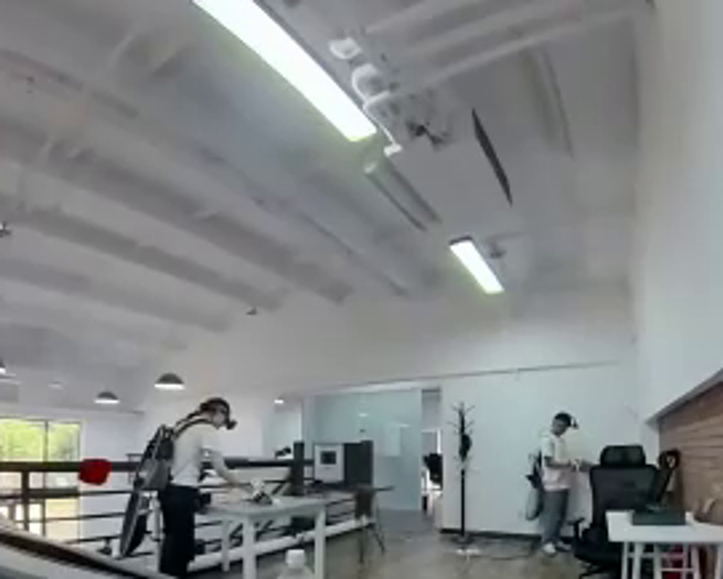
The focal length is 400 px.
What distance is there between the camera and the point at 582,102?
2.407m

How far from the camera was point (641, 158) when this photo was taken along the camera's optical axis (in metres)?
2.524

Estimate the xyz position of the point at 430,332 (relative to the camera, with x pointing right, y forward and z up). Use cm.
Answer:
(96.6, 559.2, -56.9)

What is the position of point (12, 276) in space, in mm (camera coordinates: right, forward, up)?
(-4584, 4499, 490)

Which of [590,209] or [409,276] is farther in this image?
[409,276]

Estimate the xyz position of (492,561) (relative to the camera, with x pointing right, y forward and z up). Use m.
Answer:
(1.341, 3.226, -2.588)

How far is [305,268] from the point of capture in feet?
18.708

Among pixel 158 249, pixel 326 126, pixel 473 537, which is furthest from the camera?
pixel 158 249

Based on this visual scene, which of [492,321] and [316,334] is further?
[316,334]

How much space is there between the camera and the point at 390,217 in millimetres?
4330

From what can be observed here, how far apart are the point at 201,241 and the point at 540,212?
12.223 feet

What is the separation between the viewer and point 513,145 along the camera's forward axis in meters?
2.941

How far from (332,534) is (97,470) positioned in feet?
10.440

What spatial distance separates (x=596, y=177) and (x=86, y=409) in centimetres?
691.6

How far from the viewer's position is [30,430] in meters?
4.958

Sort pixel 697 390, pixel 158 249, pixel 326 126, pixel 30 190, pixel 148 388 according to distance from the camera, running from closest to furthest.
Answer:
pixel 697 390 < pixel 326 126 < pixel 30 190 < pixel 158 249 < pixel 148 388

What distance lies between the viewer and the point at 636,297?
378.1 centimetres

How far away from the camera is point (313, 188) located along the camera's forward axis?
3.891m

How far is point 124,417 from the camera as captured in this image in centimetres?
543.6

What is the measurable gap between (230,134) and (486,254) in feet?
7.942

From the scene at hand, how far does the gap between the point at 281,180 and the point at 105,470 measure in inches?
111.51

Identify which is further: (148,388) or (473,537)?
(148,388)

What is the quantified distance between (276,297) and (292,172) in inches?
120.10
